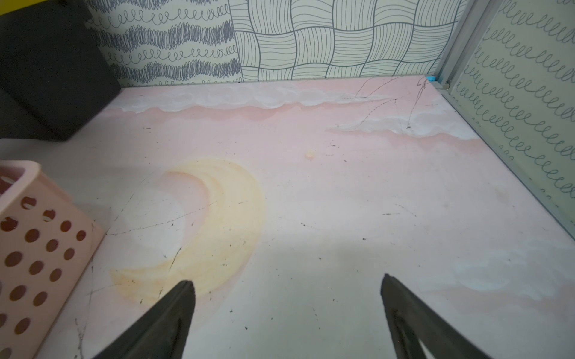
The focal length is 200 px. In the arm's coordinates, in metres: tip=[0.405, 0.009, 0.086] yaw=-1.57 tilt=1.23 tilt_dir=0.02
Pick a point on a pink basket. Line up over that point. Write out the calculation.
Pink basket: at (51, 238)
Going straight down, the gripper lands at: (288, 320)
Offset right in the picture ≈ -0.176 m
Offset up in the picture ≈ 0.040 m
Picture right, in the arm's axes = (cos(yaw), sin(yaw)) = (cos(-1.57), sin(-1.57)) = (0.001, -1.000)
Picture up, in the arm's axes = (-sin(yaw), cos(yaw)) = (1.000, 0.001)
Move = offset right · picture right + offset up · picture up = -0.176 · (0.001, -1.000) + 0.040 · (1.000, 0.001) = (0.040, 0.176) m
Target = tip + move = (0.405, 0.009) + (0.040, 0.176) = (0.445, 0.185) m
Distance to move = √(0.040² + 0.176²) = 0.180 m
Lined up before moving (within 0.02 m)? 0.180 ≥ 0.02, so no
